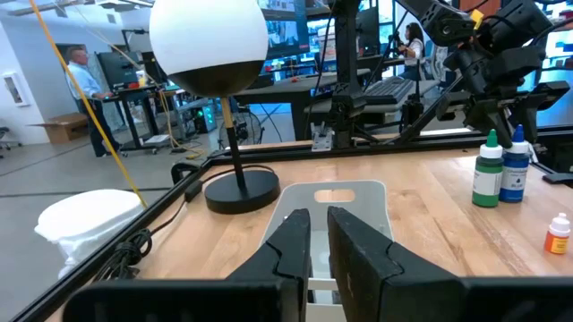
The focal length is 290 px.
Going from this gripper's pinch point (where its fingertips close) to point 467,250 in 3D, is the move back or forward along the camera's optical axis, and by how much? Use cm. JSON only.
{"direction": "forward", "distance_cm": 25.6}

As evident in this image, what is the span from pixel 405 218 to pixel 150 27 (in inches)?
19.77

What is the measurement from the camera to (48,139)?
15.426ft

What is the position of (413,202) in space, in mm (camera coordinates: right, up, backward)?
(211, -66, -490)

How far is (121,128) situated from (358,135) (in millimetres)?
5012

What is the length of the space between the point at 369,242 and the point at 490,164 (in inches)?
17.61

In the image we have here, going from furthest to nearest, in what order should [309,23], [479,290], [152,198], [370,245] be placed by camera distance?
[152,198] > [309,23] > [370,245] > [479,290]

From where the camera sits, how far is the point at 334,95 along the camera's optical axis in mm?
701

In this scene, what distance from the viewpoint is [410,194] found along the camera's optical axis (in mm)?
518

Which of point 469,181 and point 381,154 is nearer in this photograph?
point 469,181

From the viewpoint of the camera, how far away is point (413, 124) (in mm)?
714

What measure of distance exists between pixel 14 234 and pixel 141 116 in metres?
2.660

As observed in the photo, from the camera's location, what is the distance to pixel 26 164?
13.596ft

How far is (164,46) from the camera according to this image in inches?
17.71

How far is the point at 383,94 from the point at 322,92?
0.230 m

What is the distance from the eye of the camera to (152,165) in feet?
11.035

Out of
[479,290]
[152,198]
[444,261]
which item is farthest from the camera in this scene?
[152,198]

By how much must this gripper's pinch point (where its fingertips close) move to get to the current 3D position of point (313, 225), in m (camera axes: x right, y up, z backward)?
(0.028, -0.075, -0.328)

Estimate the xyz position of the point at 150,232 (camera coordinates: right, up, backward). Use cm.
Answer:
(-21.8, -10.8, -45.6)

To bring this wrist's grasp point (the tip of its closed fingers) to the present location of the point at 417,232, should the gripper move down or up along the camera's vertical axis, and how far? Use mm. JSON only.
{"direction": "down", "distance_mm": 79}

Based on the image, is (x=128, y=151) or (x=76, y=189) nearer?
(x=76, y=189)

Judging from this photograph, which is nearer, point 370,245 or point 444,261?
point 370,245

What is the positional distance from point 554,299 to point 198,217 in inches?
21.48

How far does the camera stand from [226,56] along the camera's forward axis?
45.4cm

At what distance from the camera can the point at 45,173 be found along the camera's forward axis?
3.615 meters

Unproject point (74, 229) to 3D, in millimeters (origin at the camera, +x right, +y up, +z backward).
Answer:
(-783, -240, -1050)

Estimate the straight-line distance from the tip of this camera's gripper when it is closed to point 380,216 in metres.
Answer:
0.309
